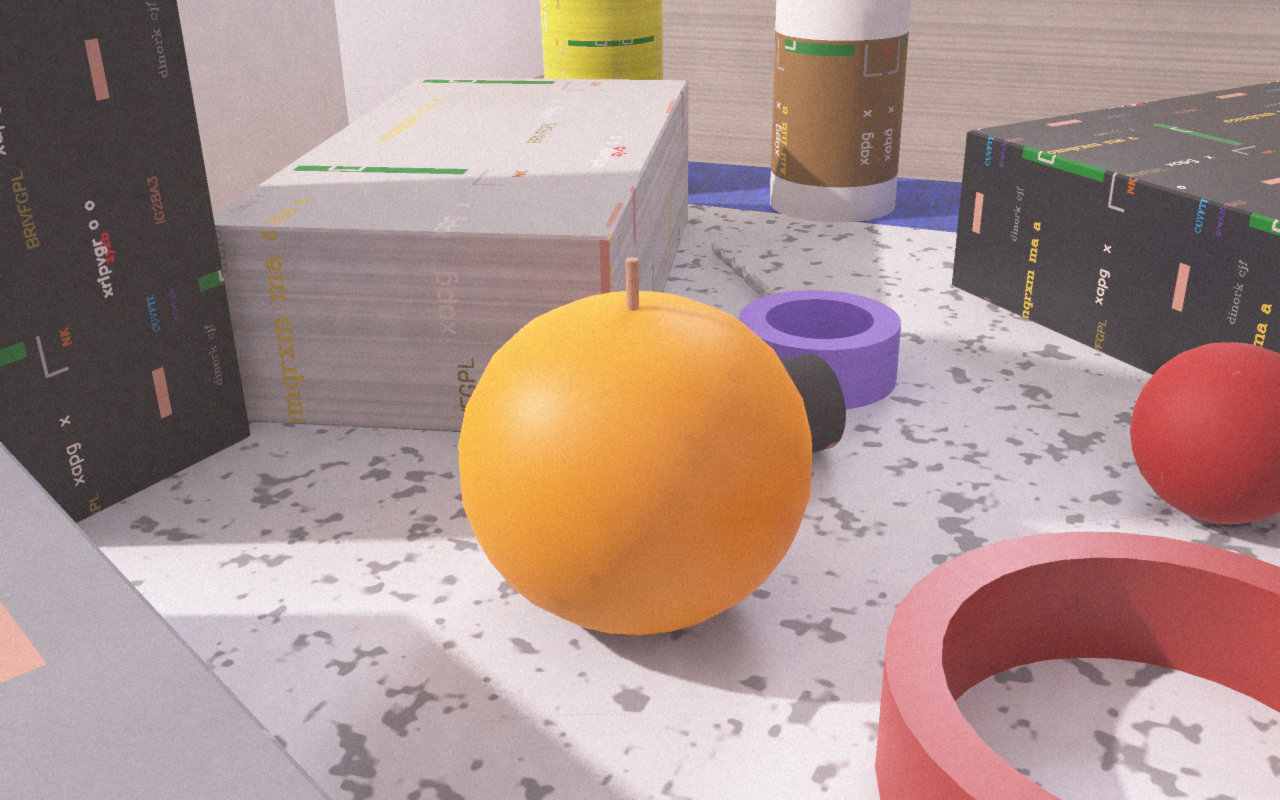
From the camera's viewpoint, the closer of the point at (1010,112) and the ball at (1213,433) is the ball at (1213,433).
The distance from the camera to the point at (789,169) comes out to 51.5 cm.
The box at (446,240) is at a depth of 32.0 cm.
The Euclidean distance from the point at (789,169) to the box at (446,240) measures 23.2 cm.
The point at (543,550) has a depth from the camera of 22.9 cm.
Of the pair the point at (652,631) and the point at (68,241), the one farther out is the point at (68,241).
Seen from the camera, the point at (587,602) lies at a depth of 23.3 cm.
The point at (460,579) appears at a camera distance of 27.9 cm.
